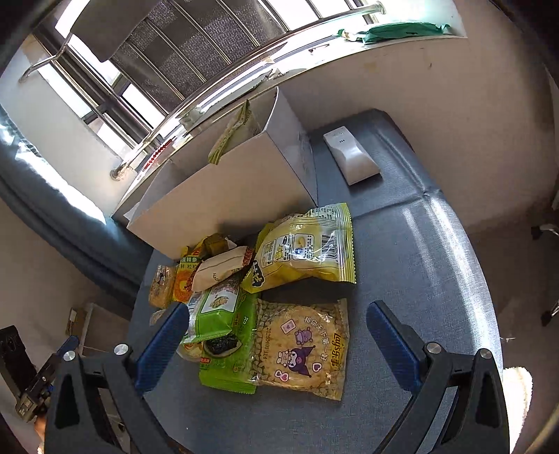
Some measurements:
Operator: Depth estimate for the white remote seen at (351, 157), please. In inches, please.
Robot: approx. 9.5 in
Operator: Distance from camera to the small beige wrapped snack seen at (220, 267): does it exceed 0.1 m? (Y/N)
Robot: Y
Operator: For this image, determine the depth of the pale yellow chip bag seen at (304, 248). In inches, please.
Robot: approx. 7.1 in
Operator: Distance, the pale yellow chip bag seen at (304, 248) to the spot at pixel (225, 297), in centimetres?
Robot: approx. 8.6 cm
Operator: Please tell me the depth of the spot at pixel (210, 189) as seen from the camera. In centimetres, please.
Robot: approx. 23.8 cm
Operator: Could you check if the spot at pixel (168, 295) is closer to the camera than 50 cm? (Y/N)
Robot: Y
